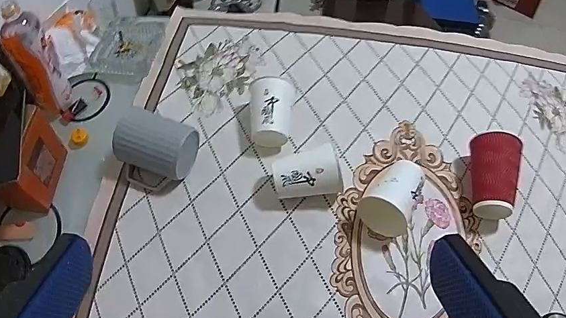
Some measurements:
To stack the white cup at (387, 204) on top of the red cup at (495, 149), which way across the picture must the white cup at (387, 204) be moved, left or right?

right

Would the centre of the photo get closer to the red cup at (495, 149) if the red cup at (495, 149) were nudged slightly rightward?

no

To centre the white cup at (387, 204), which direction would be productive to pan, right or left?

right

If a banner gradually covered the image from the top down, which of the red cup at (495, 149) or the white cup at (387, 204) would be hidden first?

the red cup

